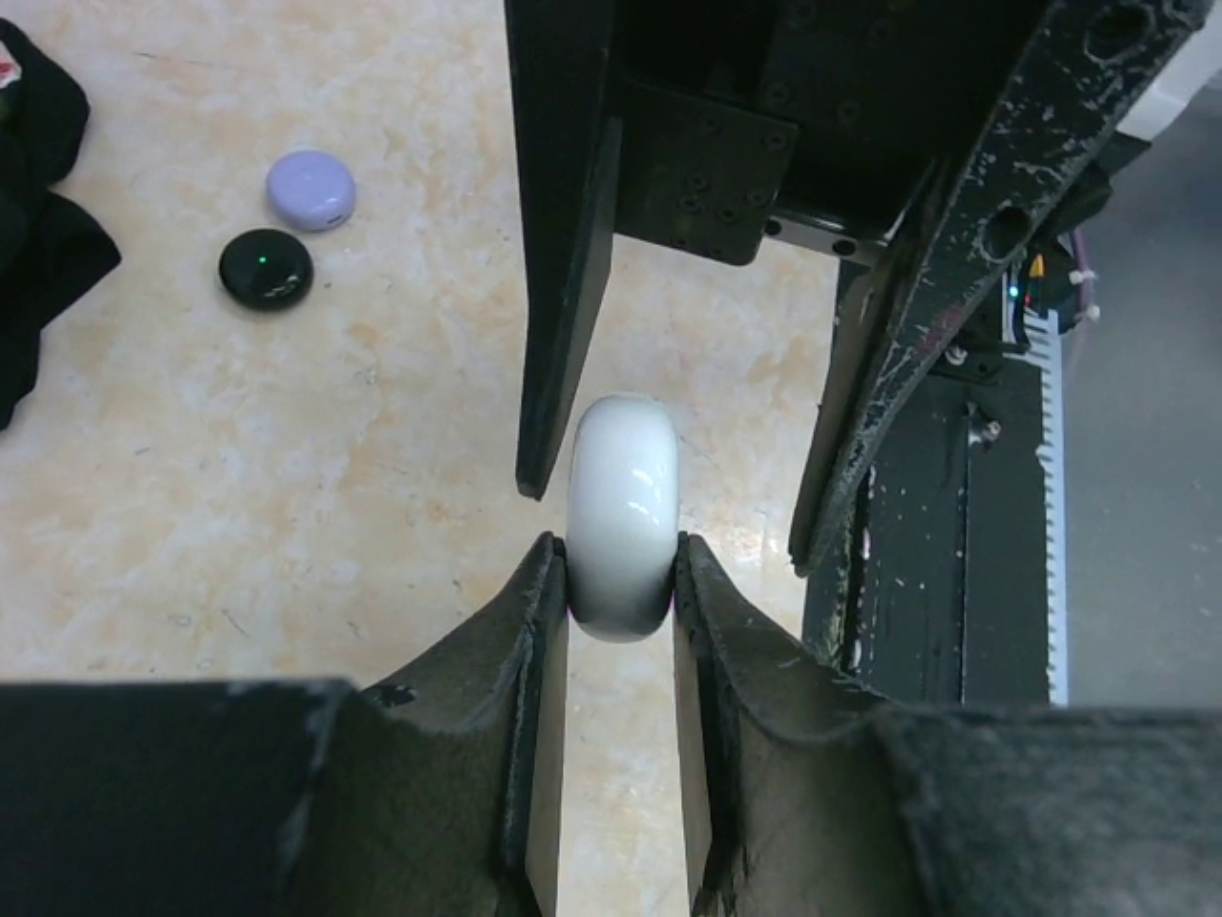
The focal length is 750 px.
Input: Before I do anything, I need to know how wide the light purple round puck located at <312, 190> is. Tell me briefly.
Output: The breadth of the light purple round puck located at <312, 190> is about 1.9 inches.
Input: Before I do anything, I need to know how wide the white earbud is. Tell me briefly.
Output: The breadth of the white earbud is about 0.7 inches.
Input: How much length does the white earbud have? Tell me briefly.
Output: Judging from the image, the white earbud is about 1.8 inches long.
